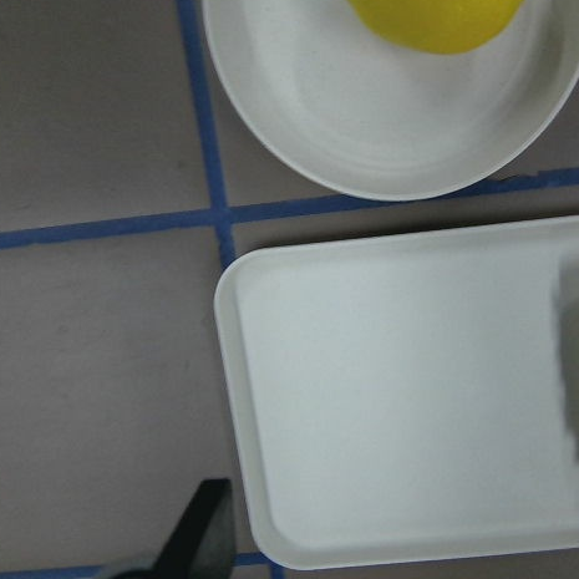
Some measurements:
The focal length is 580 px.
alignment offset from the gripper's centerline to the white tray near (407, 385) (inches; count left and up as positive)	[-0.6, -1.3]
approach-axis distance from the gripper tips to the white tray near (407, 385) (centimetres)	20.6
